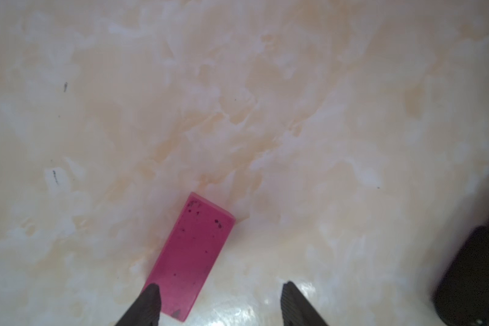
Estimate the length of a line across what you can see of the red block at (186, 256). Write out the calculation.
Physical size: about 2.8 cm
Endpoints: (164, 245), (211, 269)
Size in pixels = sqrt((211 - 164)^2 + (269 - 245)^2) = 53 px
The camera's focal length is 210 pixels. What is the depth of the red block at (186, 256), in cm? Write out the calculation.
Distance = focal length * physical size / size in pixels = 210 * 2.8 / 53 = 11.1 cm
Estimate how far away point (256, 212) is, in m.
0.13
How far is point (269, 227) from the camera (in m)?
0.13
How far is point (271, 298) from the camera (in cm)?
12.9
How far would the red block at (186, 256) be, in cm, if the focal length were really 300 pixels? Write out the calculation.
Distance = focal length * physical size / size in pixels = 300 * 2.8 / 53 = 15.8 cm
